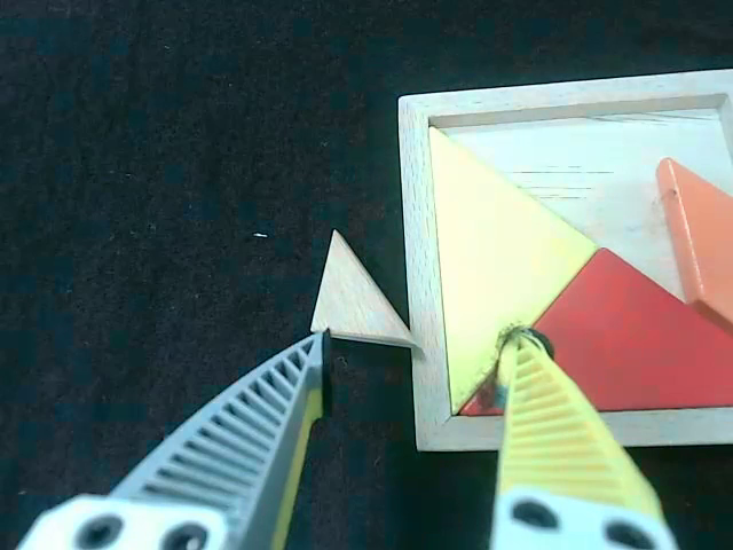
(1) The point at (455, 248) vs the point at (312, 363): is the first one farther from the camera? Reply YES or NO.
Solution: YES
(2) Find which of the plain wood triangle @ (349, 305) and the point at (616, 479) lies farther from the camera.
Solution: plain wood triangle @ (349, 305)
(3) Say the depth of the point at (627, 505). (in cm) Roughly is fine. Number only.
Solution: 7
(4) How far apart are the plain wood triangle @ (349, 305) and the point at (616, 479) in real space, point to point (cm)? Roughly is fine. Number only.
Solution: 9
